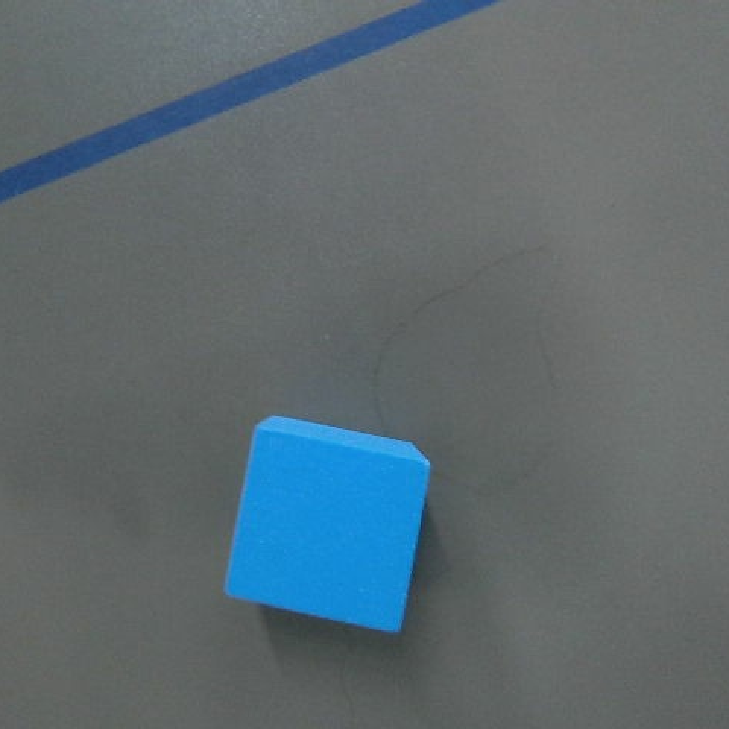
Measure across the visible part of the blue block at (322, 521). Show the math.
Actual size ≈ 4.6 cm
Edge pixels: (241, 505), (415, 540)
Size in pixels = √((415 - 241)² + (540 - 505)²) = 177 px
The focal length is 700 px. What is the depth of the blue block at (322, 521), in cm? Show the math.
Depth = focal length × actual size / size in pixels = 700 × 4.6 / 177 = 18.2 cm
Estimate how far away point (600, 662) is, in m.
0.236
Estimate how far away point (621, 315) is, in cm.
23.9
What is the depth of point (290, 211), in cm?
24.3
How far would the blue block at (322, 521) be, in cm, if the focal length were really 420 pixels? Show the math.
Depth = focal length × actual size / size in pixels = 420 × 4.6 / 177 = 10.9 cm
